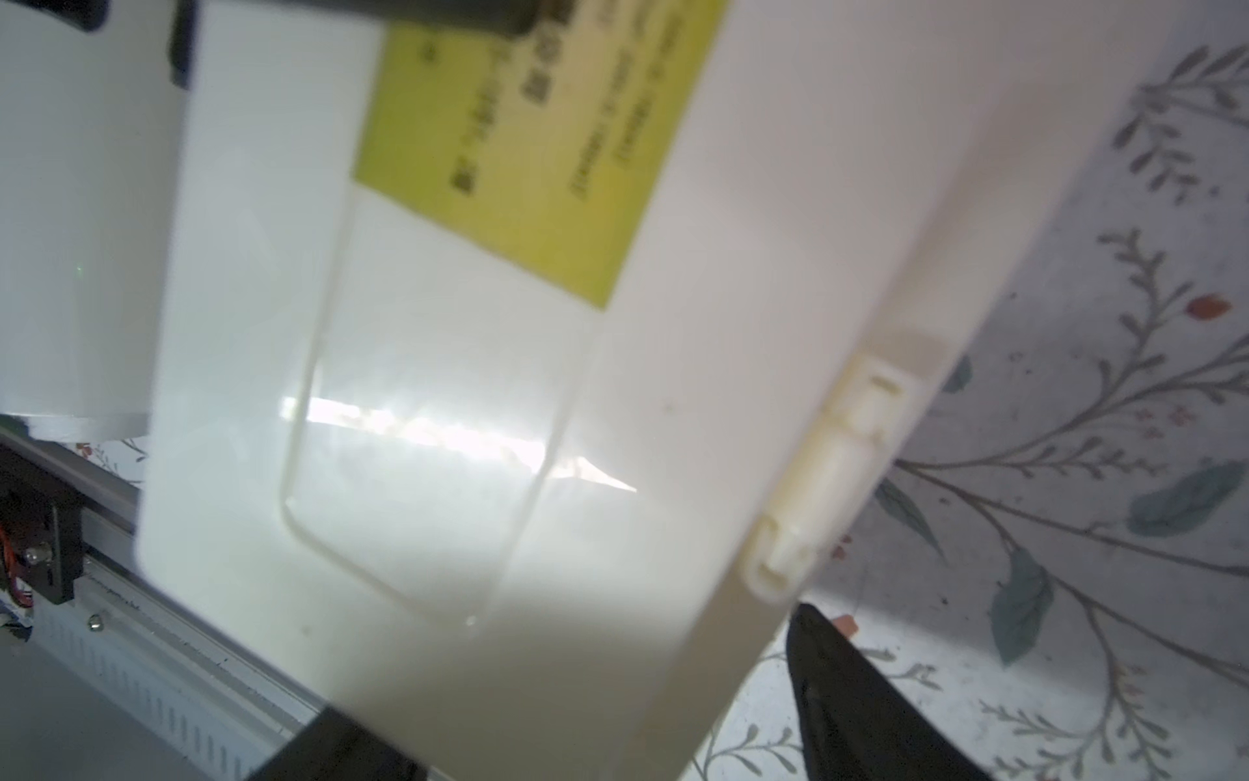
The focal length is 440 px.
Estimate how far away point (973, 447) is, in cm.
11.2
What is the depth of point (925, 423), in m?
0.12
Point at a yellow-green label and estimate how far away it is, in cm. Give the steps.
Position in the image: (518, 137)
Edges: (386, 43), (665, 154)
Apparent span = sqrt((665 - 386)**2 + (154 - 43)**2) = 300 px
Real span ~ 3.1 cm
Distance from the camera = focal length * real span / apparent span = 440 * 3.1 / 300 = 4.5 cm
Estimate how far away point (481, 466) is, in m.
0.05
